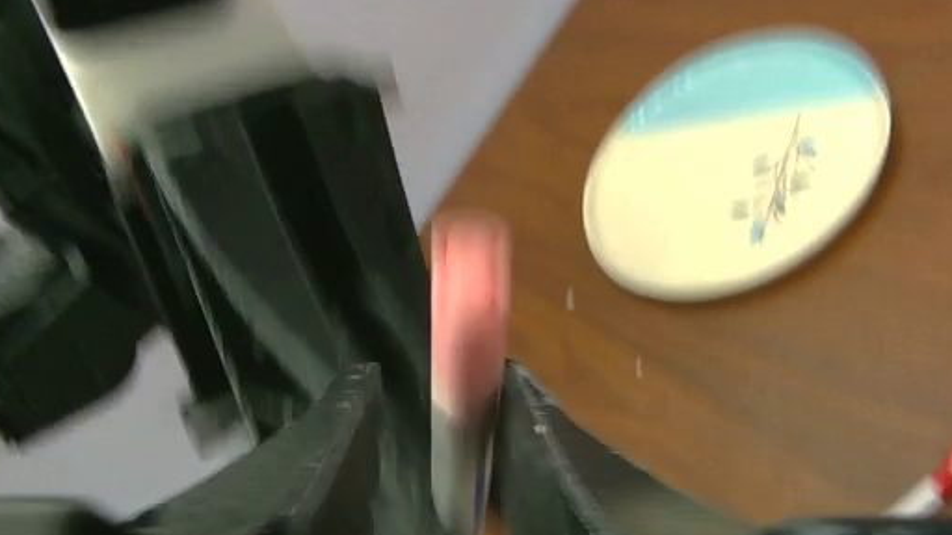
* **Euclidean distance to the plate at x=746, y=158 from fingertips:** 40cm
